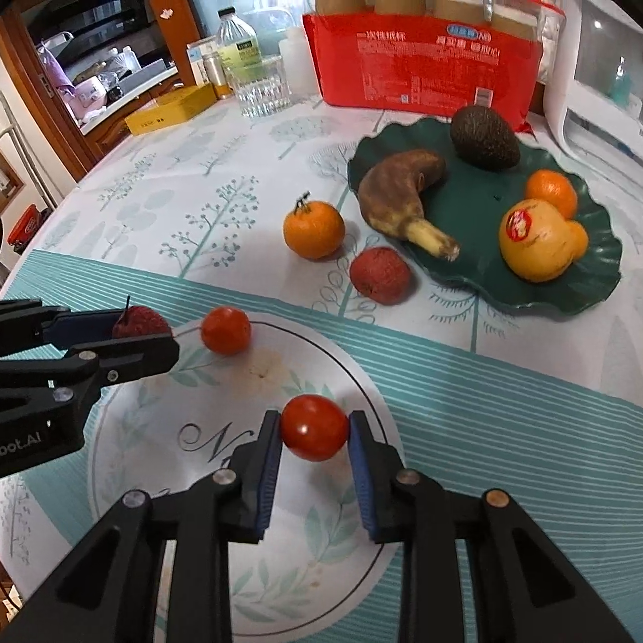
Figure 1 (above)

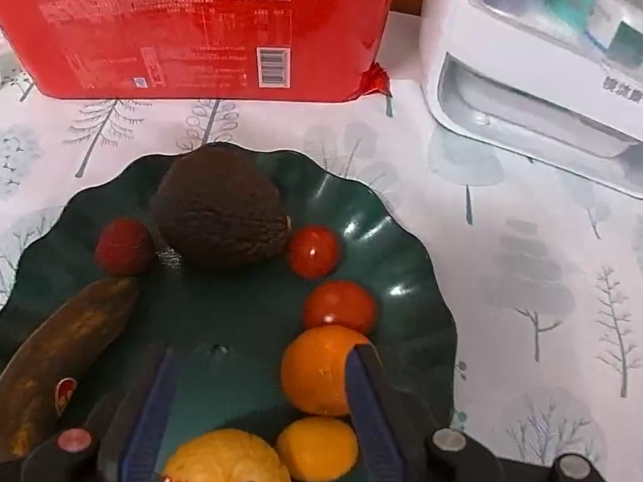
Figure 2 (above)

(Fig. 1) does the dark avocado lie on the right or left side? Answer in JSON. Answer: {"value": "right"}
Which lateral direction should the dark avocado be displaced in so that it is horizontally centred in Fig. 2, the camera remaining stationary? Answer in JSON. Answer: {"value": "right"}
